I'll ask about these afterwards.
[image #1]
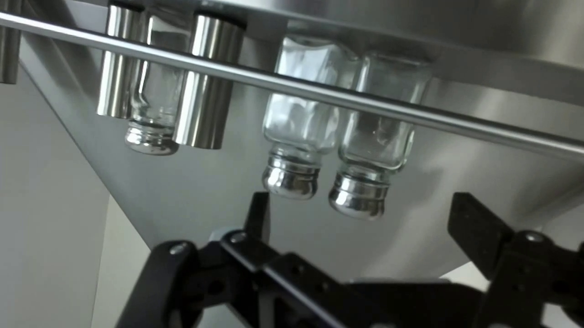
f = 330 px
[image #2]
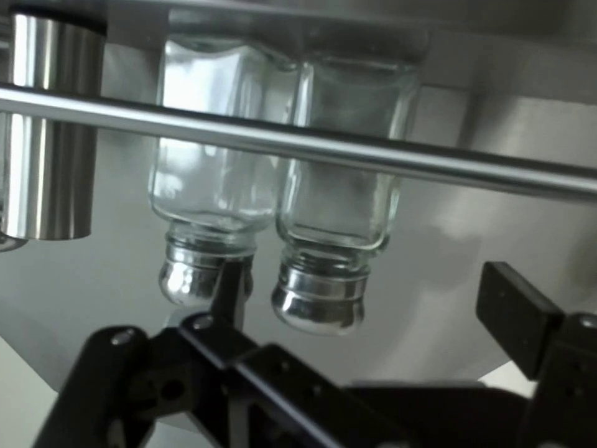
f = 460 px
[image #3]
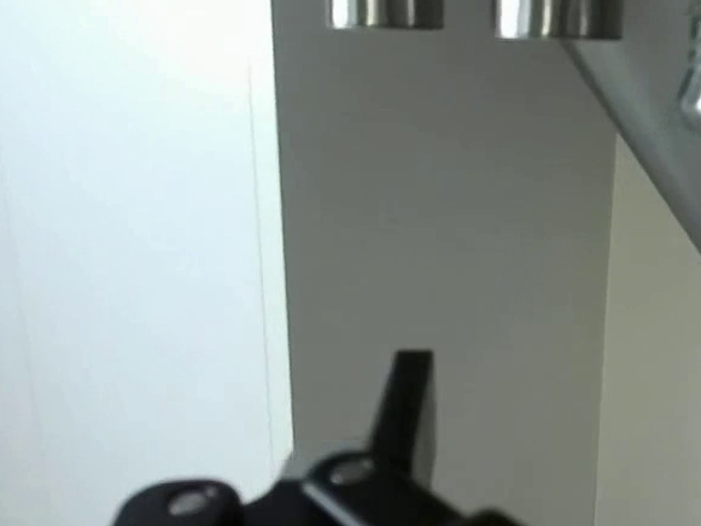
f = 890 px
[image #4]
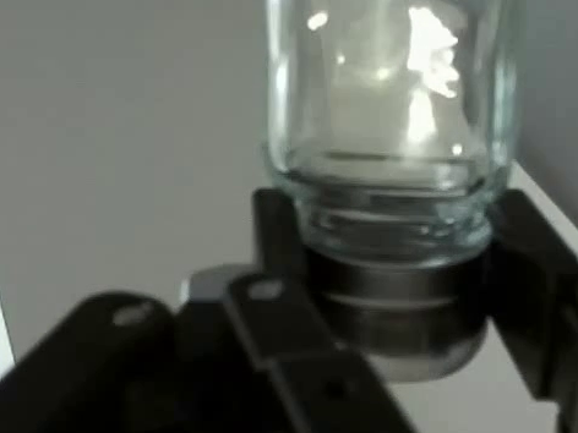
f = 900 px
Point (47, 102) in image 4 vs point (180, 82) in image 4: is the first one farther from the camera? No
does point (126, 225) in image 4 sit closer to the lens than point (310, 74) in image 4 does No
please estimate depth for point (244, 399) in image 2 ~3.6 inches
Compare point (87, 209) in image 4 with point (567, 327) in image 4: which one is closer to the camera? Point (567, 327) in image 4
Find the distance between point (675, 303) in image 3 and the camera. ~25.1 inches
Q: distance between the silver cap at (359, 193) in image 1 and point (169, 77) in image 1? ~5.8 inches
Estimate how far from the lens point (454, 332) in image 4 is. ~5.9 inches
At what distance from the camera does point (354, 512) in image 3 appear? ~4.2 inches
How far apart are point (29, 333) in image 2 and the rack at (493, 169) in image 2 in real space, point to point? ~15.2 inches
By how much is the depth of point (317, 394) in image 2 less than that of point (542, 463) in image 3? 22.8 inches
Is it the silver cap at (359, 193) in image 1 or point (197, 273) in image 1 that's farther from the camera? The silver cap at (359, 193) in image 1
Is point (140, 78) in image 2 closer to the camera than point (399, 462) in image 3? No
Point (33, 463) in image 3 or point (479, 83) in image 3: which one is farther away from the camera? Point (33, 463) in image 3
